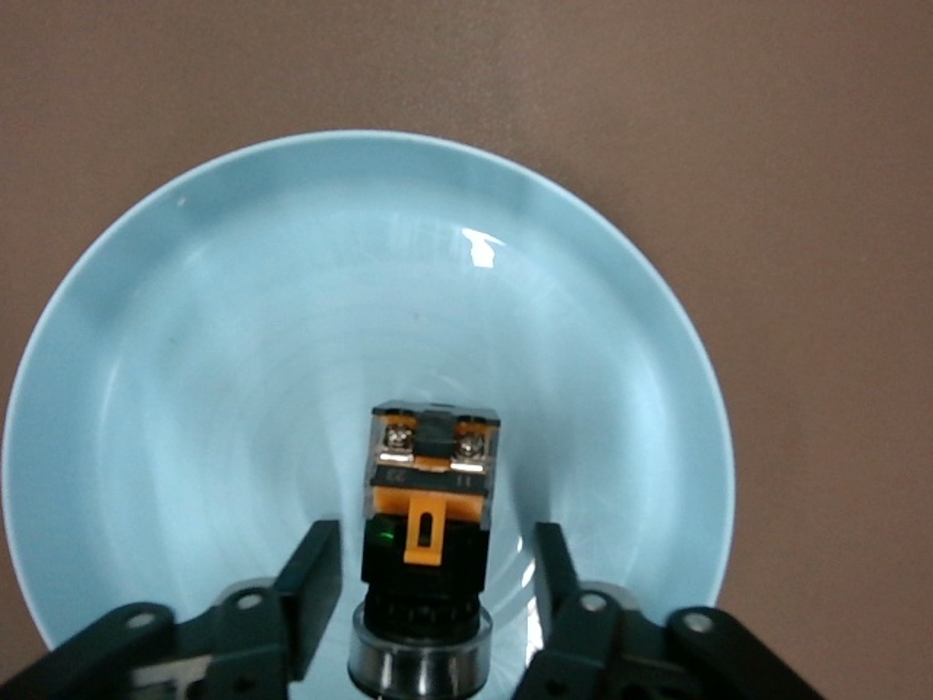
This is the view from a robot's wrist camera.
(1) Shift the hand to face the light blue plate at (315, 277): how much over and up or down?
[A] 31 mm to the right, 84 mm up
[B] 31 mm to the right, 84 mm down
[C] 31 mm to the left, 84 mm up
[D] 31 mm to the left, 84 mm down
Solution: C
